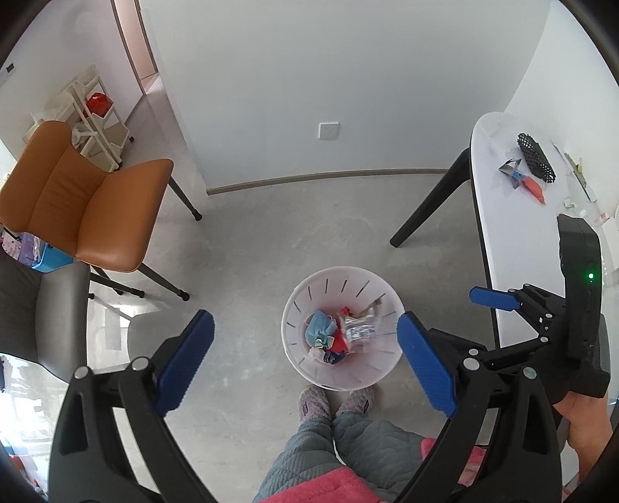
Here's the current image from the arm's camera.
Query: What distance is pixel <363, 187> from the camera at? Report lengths in inches.
Result: 49.4
Query: What depth would a depth sensor at the camera report for pixel <163, 385>? Report lengths in inches.
Result: 2.4
Query: Is pixel <364, 137> less than 30 in away from where the picture was taken?
Result: nope
Query: Is pixel <467, 159> farther from the camera than pixel <218, 388>?
Result: nope
Query: How much is the distance from pixel <218, 388> to pixel <163, 385>? Report lengths in inches.
Result: 38.9
Query: Tell me the distance between the camera and pixel <498, 354>. Report lengths in inches.
Result: 4.1
